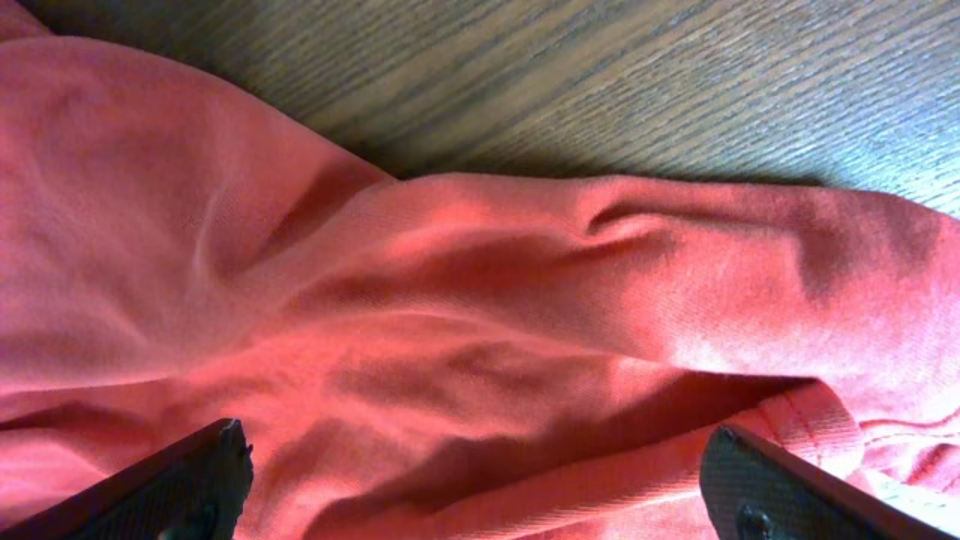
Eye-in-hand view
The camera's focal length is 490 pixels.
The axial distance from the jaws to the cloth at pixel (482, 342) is 5.6 cm.
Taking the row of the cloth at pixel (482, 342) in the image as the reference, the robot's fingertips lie below it.
